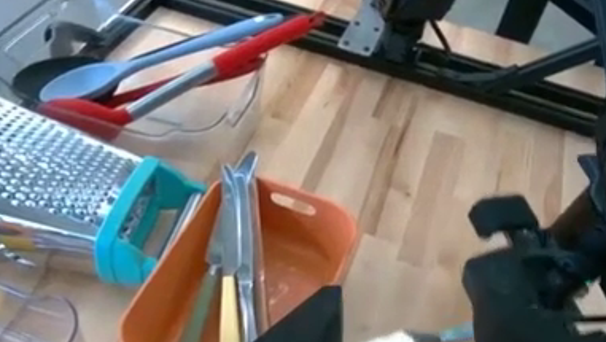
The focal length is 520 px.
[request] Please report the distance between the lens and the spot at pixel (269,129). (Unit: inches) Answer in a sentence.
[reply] From the lens, the spot at pixel (269,129) is about 26.2in away.
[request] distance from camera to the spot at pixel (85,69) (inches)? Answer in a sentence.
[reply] The spot at pixel (85,69) lies at roughly 24.3in from the camera.
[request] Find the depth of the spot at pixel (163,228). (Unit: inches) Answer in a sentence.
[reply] Measured from the camera, the spot at pixel (163,228) is 21.6in away.
